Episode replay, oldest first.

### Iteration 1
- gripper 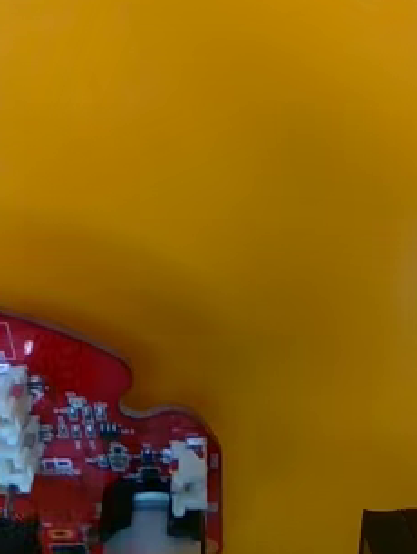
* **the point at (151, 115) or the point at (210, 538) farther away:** The point at (210, 538)

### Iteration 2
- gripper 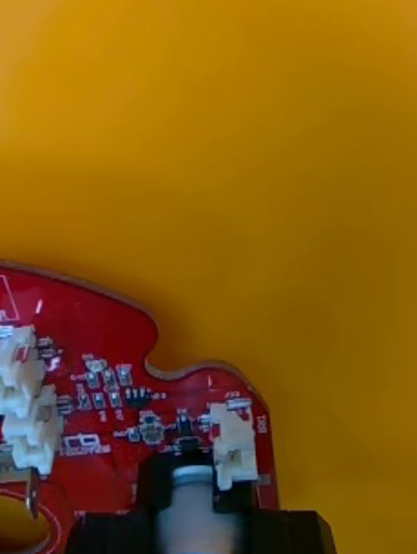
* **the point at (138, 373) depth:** 0.097 m

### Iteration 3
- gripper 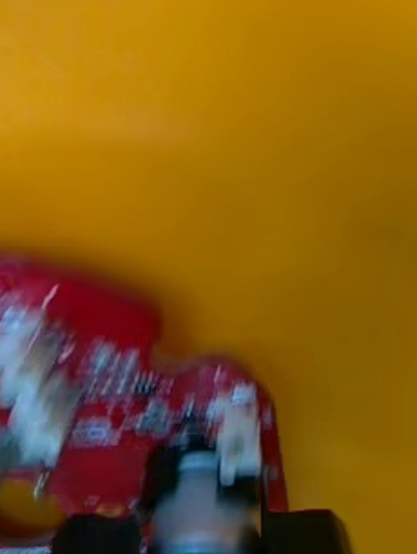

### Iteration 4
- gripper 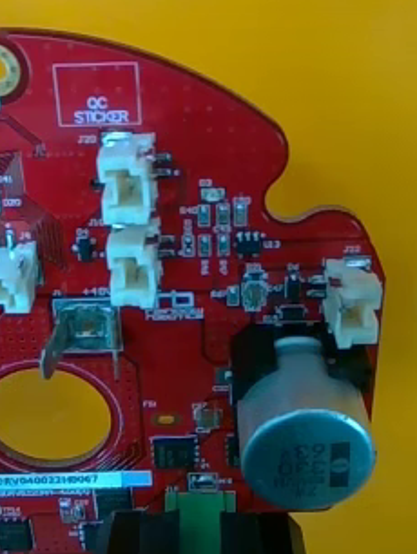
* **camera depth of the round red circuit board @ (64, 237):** 0.093 m
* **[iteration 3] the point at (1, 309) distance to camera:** 0.101 m
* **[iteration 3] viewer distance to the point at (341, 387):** 0.117 m
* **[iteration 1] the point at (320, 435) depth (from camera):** 0.132 m
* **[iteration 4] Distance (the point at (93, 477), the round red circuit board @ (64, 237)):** 0.039 m
